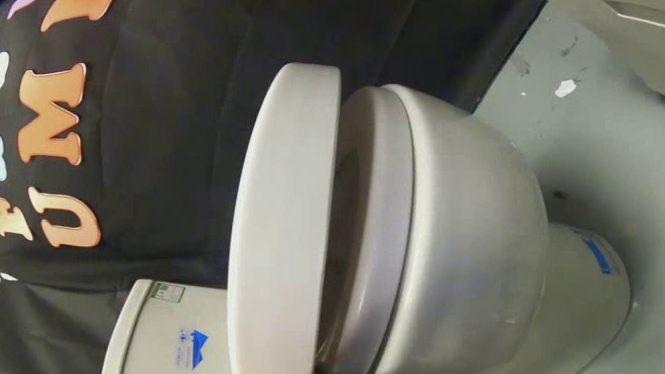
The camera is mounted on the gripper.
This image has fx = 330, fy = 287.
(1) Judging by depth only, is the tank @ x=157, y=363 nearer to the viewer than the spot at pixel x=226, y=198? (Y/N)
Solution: Y
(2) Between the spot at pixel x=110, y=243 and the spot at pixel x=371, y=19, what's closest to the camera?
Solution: the spot at pixel x=371, y=19
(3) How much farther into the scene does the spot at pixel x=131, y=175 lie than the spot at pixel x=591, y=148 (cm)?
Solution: 61.6 centimetres
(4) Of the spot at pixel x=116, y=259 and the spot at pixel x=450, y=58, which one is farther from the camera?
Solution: the spot at pixel x=116, y=259
